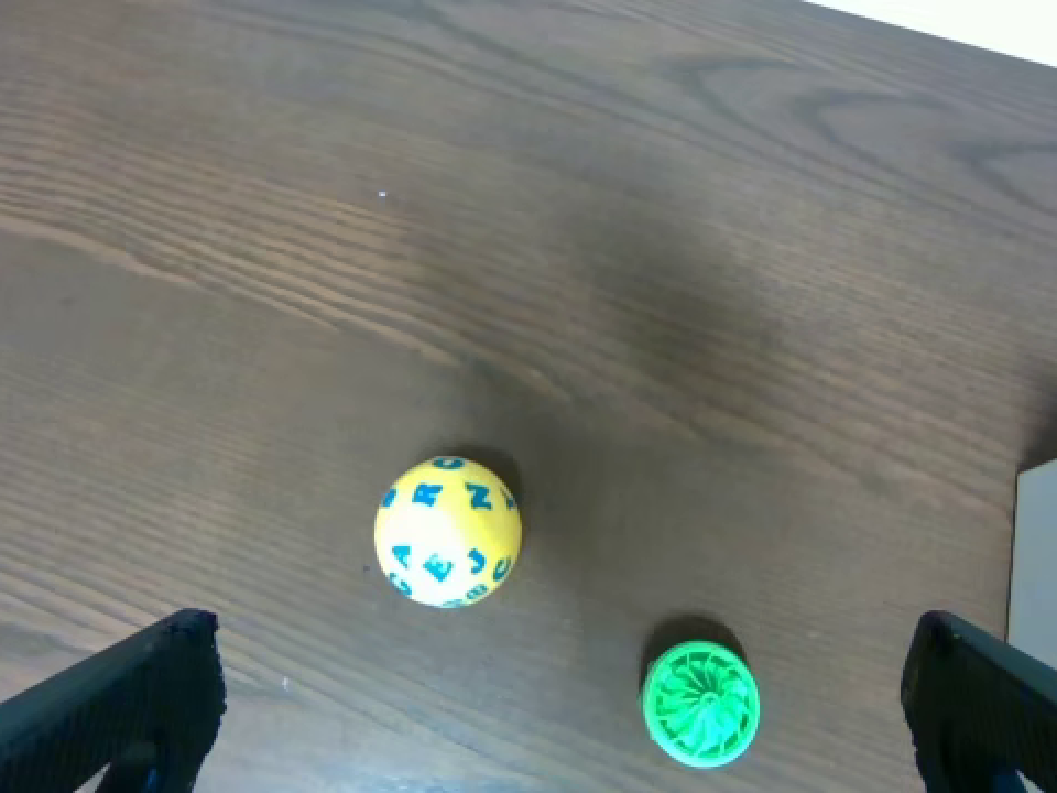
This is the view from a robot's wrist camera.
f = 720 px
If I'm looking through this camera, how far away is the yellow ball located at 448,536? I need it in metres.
approx. 0.30 m
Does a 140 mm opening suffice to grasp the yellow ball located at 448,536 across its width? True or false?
true
